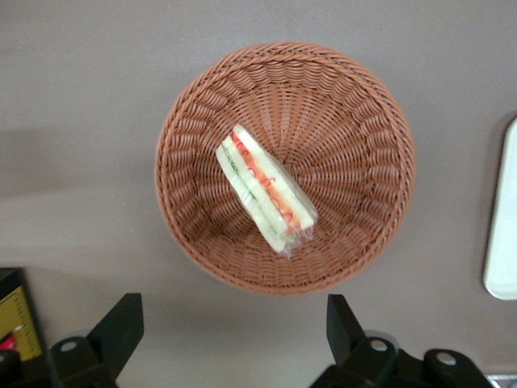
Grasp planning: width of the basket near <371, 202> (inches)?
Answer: About 11.4 inches, judging by the image.
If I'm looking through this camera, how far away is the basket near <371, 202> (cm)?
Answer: 39.0 centimetres or so.
